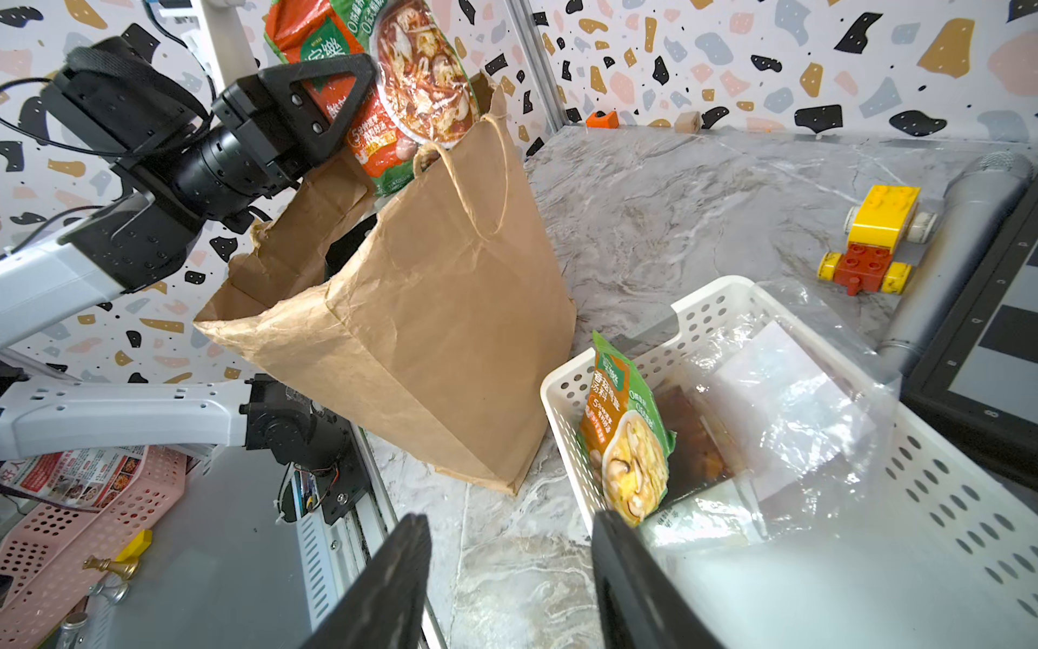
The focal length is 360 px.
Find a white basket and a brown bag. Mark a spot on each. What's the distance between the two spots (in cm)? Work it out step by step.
White basket: at (913, 573), depth ≈ 23.2 cm
Brown bag: at (427, 341), depth ≈ 26.3 cm
Gap across the image ≈ 34.7 cm
Depth gap = 26.3 - 23.2 = 3.1 cm
Distance = sqrt(gap across the image^2 + depth gap^2) = sqrt(34.7^2 + 3.1^2) = 34.8 cm
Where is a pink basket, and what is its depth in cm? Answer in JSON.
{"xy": [110, 528], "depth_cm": 61.0}
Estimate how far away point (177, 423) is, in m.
0.407
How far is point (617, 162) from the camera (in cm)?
66.1
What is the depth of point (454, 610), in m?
0.347
